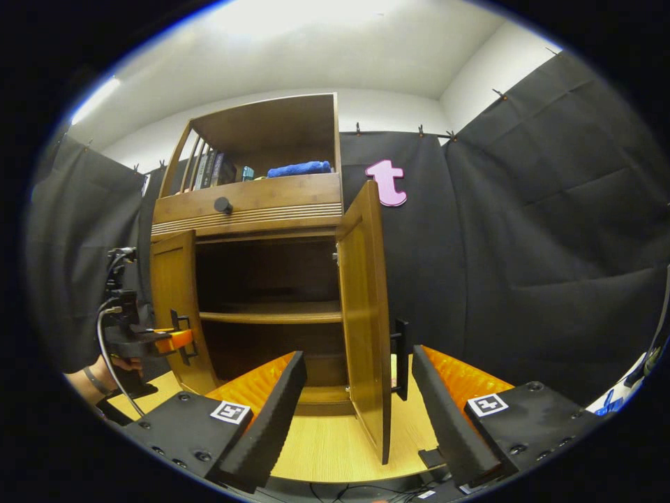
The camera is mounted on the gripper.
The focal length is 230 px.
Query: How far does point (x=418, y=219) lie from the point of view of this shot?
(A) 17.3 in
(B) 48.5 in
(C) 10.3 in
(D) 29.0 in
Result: (B)
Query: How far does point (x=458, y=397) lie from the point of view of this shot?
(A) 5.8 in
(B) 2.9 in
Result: (B)
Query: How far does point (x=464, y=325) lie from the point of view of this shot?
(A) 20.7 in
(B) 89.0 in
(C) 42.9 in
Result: (C)
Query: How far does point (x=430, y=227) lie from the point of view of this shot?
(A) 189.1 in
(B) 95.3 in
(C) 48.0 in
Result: (C)
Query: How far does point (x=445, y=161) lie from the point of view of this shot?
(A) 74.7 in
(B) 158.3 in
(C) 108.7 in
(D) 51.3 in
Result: (D)
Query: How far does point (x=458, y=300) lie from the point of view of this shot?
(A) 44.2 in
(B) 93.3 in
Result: (A)
